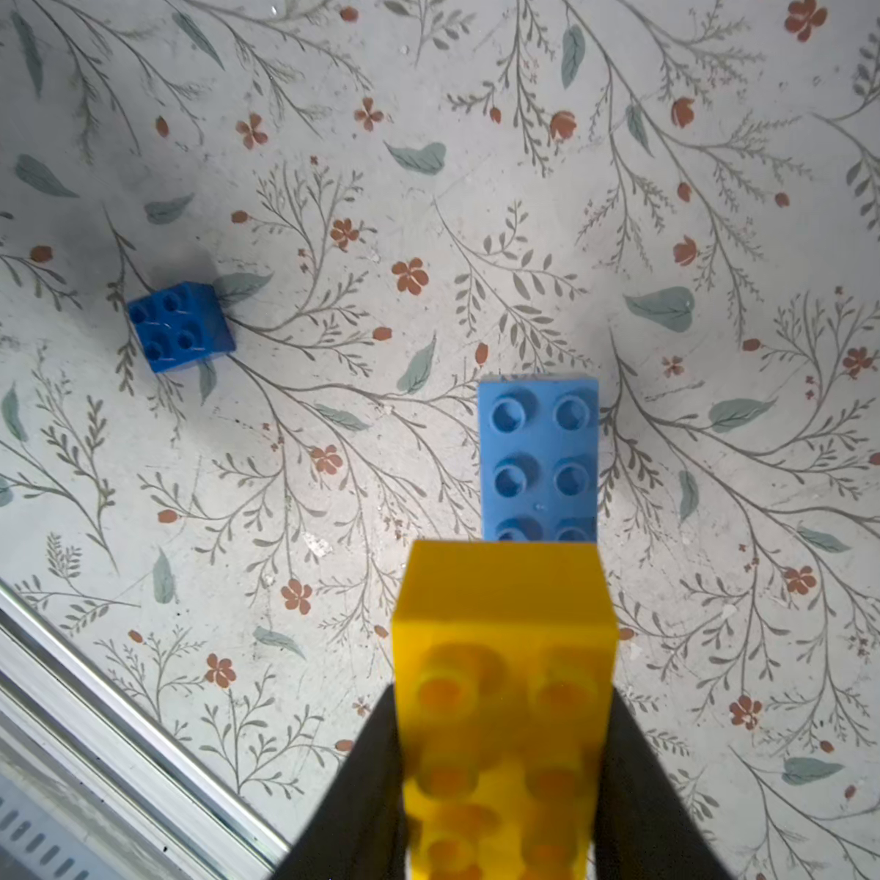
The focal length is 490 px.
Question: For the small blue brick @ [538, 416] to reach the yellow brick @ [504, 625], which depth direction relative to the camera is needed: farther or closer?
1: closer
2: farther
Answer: 1: closer

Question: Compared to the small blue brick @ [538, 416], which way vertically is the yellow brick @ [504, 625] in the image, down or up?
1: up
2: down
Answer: 2: down

